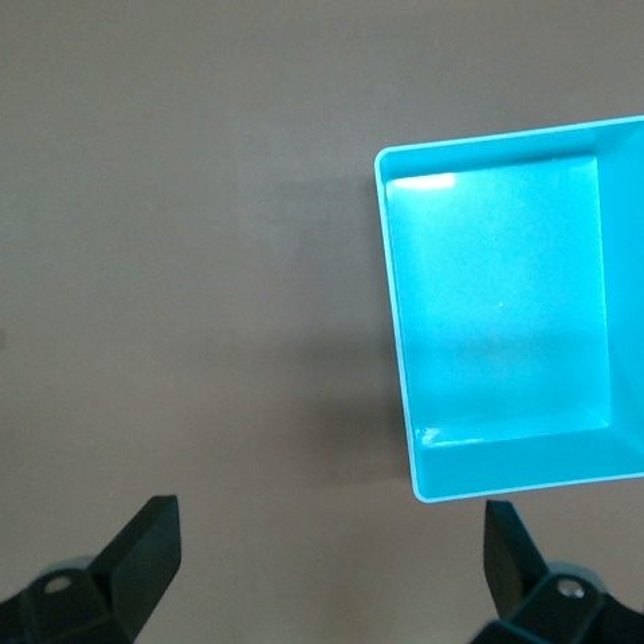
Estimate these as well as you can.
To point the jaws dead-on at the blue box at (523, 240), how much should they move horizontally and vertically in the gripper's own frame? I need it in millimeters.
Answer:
Go 175 millimeters right and 102 millimeters up.
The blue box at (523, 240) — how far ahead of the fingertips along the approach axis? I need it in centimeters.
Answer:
Roughly 39.5 centimeters.
